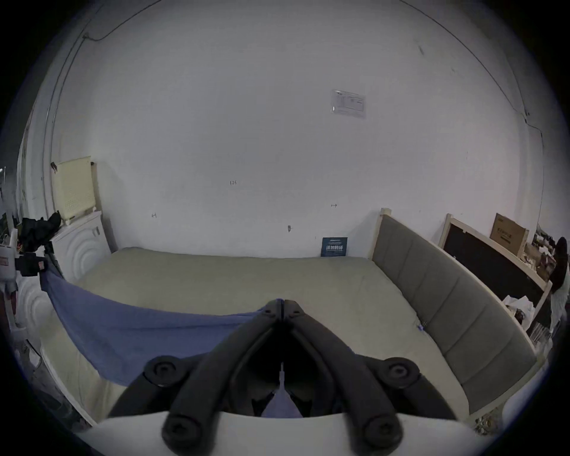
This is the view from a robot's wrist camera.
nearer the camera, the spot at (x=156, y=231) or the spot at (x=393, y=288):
spot at (x=393, y=288)
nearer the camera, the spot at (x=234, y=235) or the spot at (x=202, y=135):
spot at (x=202, y=135)
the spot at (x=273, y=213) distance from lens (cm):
100.4
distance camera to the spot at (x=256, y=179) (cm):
92.7
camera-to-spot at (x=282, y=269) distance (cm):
94.7
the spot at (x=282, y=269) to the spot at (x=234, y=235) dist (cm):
37.3
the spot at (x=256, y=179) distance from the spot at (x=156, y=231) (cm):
84.3
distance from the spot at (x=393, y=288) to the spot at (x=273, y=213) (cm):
79.0
